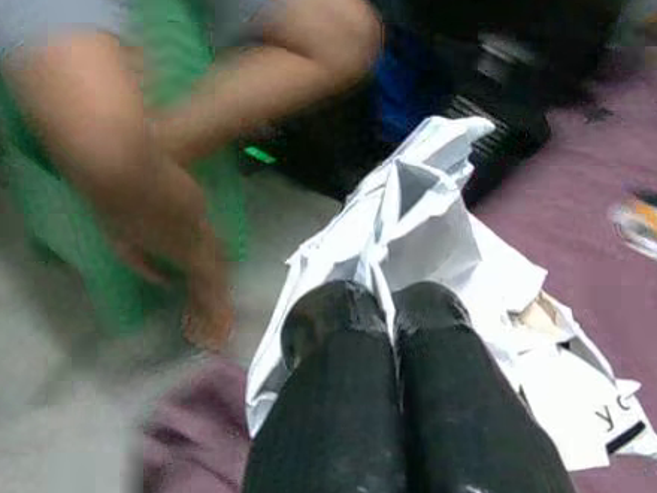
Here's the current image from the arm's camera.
quick q: pixel x=109, y=375 under 2000 millimeters from the cam? Yes or no? yes
Report the depth value at pixel x=212, y=305. approximately 963 millimeters
If I drew a straight line from pixel x=99, y=395 to the crumpled white paper wrapper at x=453, y=233, how long would it be? approximately 969 millimeters
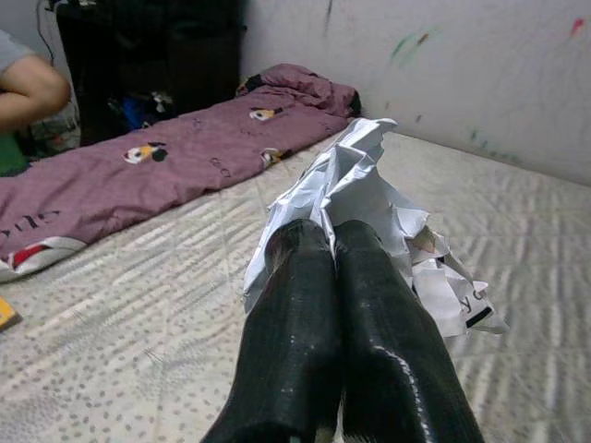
quick q: pixel x=542, y=84 under 2000 millimeters from the cam? Yes or no? yes
Report the depth value at pixel x=225, y=281. approximately 625 millimeters
If I drew a straight line from pixel x=93, y=246 to pixel x=542, y=84, how long would it be? approximately 1168 millimeters
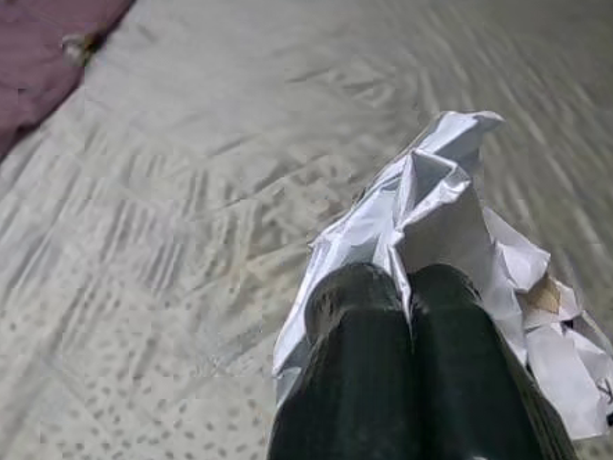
quick q: pixel x=133, y=28 under 460 millimeters from the cam? Yes or no? no
Report the depth value at the crumpled white paper at x=462, y=240. approximately 118 millimeters
If I drew a straight line from the crumpled white paper at x=462, y=240 to pixel x=400, y=103, how long would it be? approximately 779 millimeters
